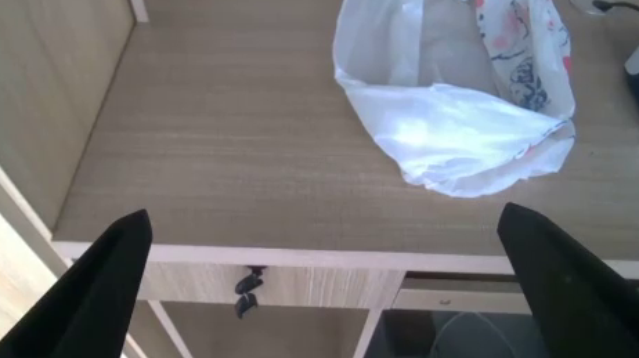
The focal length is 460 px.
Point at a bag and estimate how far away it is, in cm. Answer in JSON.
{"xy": [451, 65], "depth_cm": 50.7}
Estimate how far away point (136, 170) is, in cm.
43.0
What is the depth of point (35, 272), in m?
0.410
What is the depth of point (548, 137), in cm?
40.6
